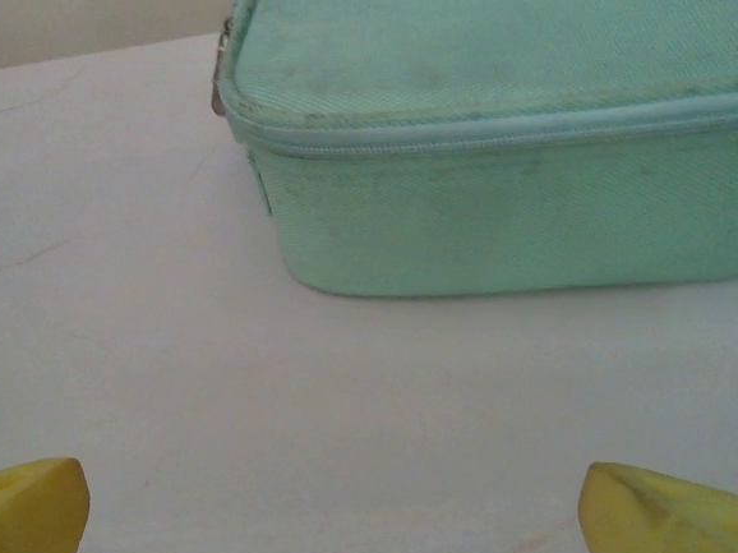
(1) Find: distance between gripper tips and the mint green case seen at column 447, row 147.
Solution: 10.3 cm in a straight line.
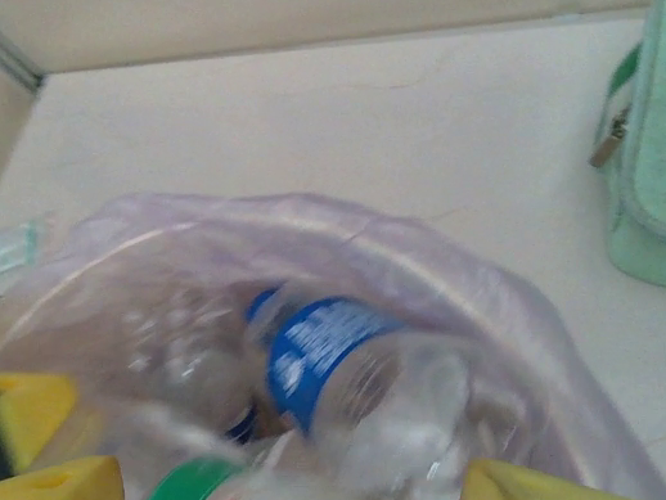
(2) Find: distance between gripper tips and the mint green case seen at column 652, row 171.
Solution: 37.8 cm in a straight line.
